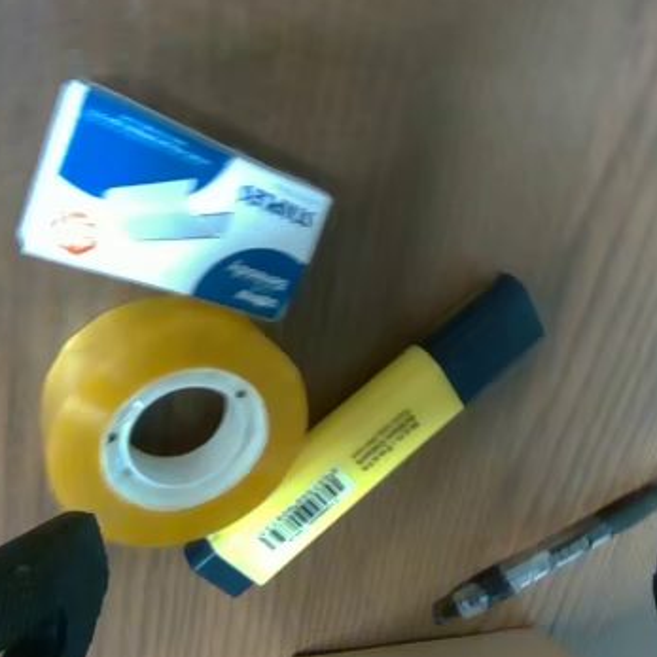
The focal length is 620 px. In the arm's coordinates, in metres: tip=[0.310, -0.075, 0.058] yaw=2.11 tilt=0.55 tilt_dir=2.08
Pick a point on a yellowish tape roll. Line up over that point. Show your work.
Yellowish tape roll: pixel (171, 345)
Where the gripper would land: (250, 393)
Offset right in the picture ~ -0.015 m
Offset up in the picture ~ 0.015 m
Picture right, in the arm's axes = (cos(yaw), sin(yaw)) = (cos(2.11), sin(2.11)) = (-0.513, 0.858)
Picture up, in the arm's axes = (-sin(yaw), cos(yaw)) = (-0.858, -0.513)
Move = offset right * picture right + offset up * picture up = -0.015 * (-0.513, 0.858) + 0.015 * (-0.858, -0.513) = (-0.005, -0.021) m
Target = tip + move = (0.310, -0.075) + (-0.005, -0.021) = (0.305, -0.096) m
Length of the move = sqrt((-0.005)**2 + (-0.021)**2) = 0.022 m
Lined up before the move (within 0.02 m)? 0.022 >= 0.02, so no
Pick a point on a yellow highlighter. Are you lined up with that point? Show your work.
Yellow highlighter: pixel (364, 440)
Where the gripper would land: (250, 393)
Offset right in the picture ~ 0.030 m
Offset up in the picture ~ -0.026 m
Picture right, in the arm's axes = (cos(yaw), sin(yaw)) = (cos(2.11), sin(2.11)) = (-0.513, 0.858)
Picture up, in the arm's axes = (-sin(yaw), cos(yaw)) = (-0.858, -0.513)
Move = offset right * picture right + offset up * picture up = 0.030 * (-0.513, 0.858) + (-0.026) * (-0.858, -0.513) = (0.007, 0.039) m
Target = tip + move = (0.310, -0.075) + (0.007, 0.039) = (0.317, -0.036) m
Length of the move = sqrt(0.007**2 + 0.039**2) = 0.040 m
Lined up (within 0.02 m)? 0.040 >= 0.02, so no
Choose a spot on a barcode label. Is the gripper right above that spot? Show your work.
Barcode label: pixel (330, 489)
Where the gripper would land: (250, 393)
Offset right in the picture ~ 0.019 m
Offset up in the picture ~ -0.038 m
Picture right, in the arm's axes = (cos(yaw), sin(yaw)) = (cos(2.11), sin(2.11)) = (-0.513, 0.858)
Picture up, in the arm's axes = (-sin(yaw), cos(yaw)) = (-0.858, -0.513)
Move = offset right * picture right + offset up * picture up = 0.019 * (-0.513, 0.858) + (-0.038) * (-0.858, -0.513) = (0.023, 0.036) m
Target = tip + move = (0.310, -0.075) + (0.023, 0.036) = (0.333, -0.039) m
Length of the move = sqrt(0.023**2 + 0.036**2) = 0.043 m
Lined up (within 0.02 m)? 0.043 >= 0.02, so no
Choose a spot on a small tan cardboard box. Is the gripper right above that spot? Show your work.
Small tan cardboard box: pixel (498, 644)
Where the gripper would land: (250, 393)
Offset right in the picture ~ 0.098 m
Offset up in the picture ~ -0.162 m
Picture right, in the arm's axes = (cos(yaw), sin(yaw)) = (cos(2.11), sin(2.11)) = (-0.513, 0.858)
Picture up, in the arm's axes = (-sin(yaw), cos(yaw)) = (-0.858, -0.513)
Move = offset right * picture right + offset up * picture up = 0.098 * (-0.513, 0.858) + (-0.162) * (-0.858, -0.513) = (0.089, 0.167) m
Target = tip + move = (0.310, -0.075) + (0.089, 0.167) = (0.399, 0.092) m
Length of the move = sqrt(0.089**2 + 0.167**2) = 0.189 m
Lined up (within 0.02 m)? 0.189 >= 0.02, so no
